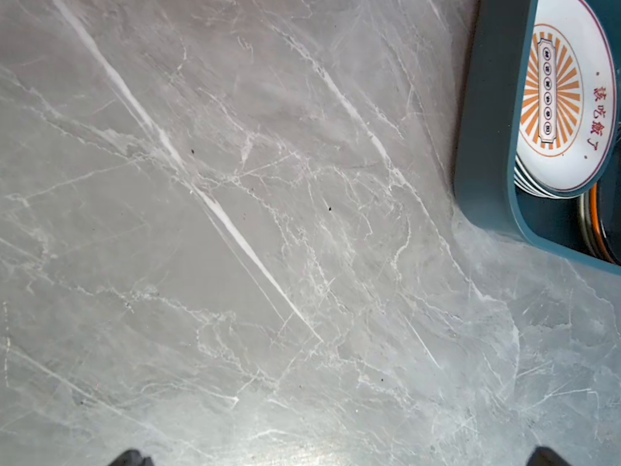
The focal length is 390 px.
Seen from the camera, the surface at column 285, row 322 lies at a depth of twenty-eight centimetres.
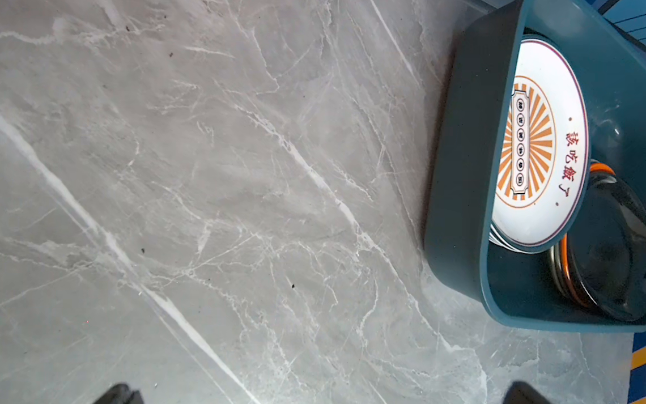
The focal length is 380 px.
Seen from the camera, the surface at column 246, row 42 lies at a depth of twenty-four centimetres.
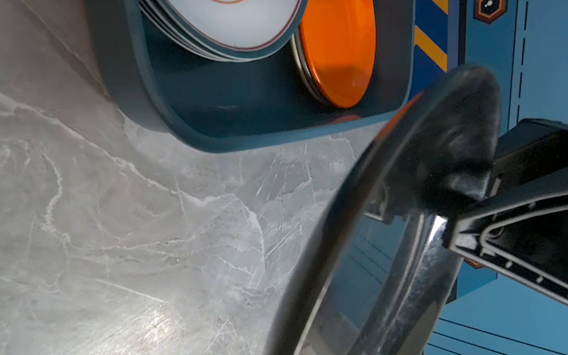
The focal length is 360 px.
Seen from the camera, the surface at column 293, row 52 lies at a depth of thirty-four centimetres.
